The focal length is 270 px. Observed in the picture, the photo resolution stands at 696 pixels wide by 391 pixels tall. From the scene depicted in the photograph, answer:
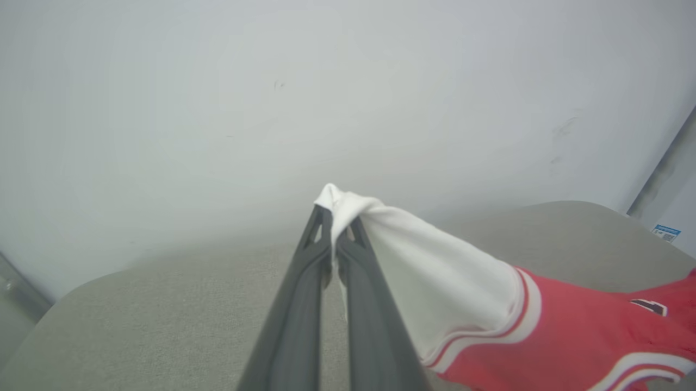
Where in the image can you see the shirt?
(544, 336)

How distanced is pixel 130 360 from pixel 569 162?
3.341 ft

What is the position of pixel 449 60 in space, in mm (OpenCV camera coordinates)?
(211, -257, 530)

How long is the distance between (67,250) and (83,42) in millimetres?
483

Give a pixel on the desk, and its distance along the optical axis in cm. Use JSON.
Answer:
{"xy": [163, 320], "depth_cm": 33.7}

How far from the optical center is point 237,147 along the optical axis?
0.549m

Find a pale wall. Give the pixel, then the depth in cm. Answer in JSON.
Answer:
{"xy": [271, 108], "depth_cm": 51.8}

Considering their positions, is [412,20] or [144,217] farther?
[144,217]

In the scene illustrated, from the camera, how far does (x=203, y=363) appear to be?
292 mm

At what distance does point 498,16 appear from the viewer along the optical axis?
0.501m

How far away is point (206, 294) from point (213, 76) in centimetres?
36.7

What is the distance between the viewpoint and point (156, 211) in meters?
0.597

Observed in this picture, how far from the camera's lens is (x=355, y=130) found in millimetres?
570

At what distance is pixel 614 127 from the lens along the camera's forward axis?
27.33 inches

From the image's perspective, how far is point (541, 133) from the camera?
26.00 inches

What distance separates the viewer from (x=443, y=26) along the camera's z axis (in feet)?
1.626

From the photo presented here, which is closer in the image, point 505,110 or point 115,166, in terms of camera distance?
point 115,166

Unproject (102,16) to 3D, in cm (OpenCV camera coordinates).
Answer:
(-38.4, -27.2, 39.8)

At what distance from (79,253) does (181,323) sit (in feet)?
1.629

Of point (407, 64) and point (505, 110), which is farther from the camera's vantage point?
point (505, 110)
